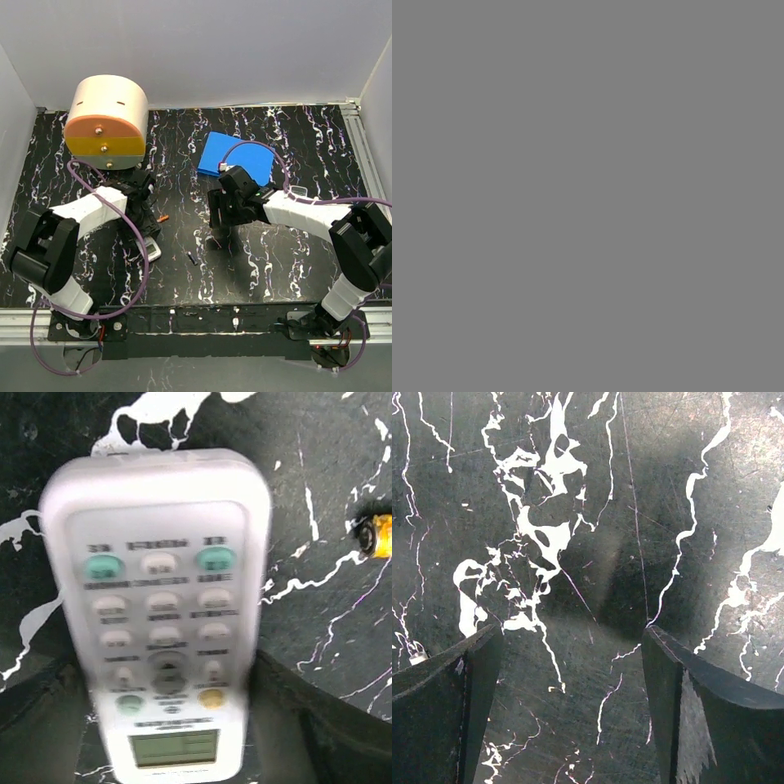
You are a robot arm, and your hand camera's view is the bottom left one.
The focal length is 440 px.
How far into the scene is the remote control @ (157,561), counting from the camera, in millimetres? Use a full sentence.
The depth of the remote control @ (157,561) is 97 millimetres.
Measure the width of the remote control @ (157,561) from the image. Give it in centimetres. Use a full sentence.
The width across the remote control @ (157,561) works out to 4.9 centimetres.
